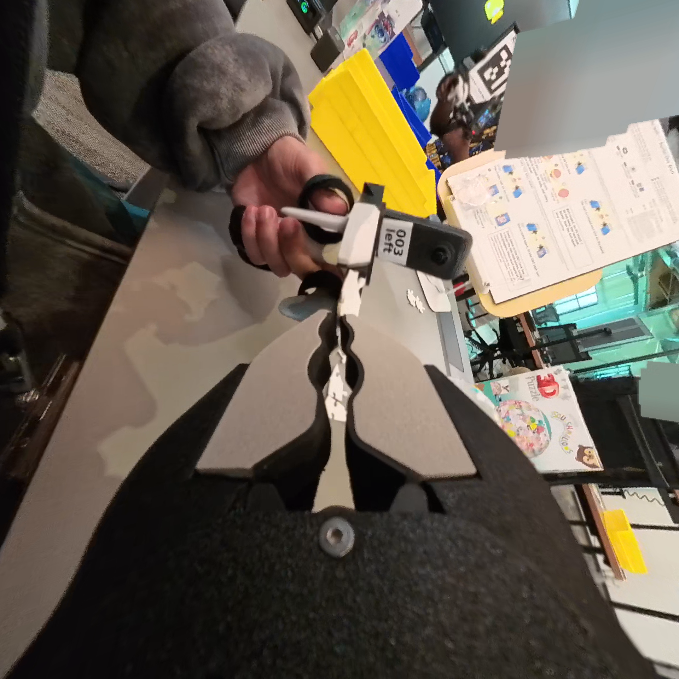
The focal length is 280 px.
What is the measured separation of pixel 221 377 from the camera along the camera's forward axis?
0.769 ft

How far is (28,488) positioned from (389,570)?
0.192 m

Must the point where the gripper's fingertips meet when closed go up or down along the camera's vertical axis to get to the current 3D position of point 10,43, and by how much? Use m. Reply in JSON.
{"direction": "up", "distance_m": 0.092}

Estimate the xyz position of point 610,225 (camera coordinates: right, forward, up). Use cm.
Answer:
(54.0, 56.7, 22.6)

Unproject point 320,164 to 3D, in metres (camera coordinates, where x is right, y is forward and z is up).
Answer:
(-0.015, 0.219, 0.135)

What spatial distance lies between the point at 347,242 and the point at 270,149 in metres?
0.152

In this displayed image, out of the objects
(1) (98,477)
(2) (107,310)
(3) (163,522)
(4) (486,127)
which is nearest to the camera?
(3) (163,522)

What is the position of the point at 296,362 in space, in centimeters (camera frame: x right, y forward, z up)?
(-1.4, 9.5, -0.8)

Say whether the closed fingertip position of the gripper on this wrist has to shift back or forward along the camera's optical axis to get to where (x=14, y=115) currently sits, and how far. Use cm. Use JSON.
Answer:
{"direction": "back", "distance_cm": 3.5}

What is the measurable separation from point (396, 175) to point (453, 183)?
0.150m

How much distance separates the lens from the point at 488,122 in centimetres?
132.2

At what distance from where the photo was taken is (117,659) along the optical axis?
1.46 inches

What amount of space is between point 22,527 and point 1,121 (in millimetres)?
176

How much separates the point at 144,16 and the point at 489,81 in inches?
76.99

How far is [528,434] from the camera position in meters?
0.574

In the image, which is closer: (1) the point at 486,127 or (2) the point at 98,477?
(2) the point at 98,477

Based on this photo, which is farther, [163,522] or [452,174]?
[452,174]

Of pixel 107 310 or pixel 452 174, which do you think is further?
pixel 452 174

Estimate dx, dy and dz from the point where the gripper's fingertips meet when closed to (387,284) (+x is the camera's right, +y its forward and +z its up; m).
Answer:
(0.092, 0.395, 0.094)

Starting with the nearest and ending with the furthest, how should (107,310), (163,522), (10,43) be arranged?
(163,522) → (10,43) → (107,310)

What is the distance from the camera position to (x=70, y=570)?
143 mm

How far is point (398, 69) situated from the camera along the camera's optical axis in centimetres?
128.4

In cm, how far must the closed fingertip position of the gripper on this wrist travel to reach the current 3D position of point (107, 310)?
16.2

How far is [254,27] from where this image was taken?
46.3 centimetres

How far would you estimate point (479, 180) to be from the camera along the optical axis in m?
0.584

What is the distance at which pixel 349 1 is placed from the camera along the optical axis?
1.091 m

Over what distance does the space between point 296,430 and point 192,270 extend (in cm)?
22.4
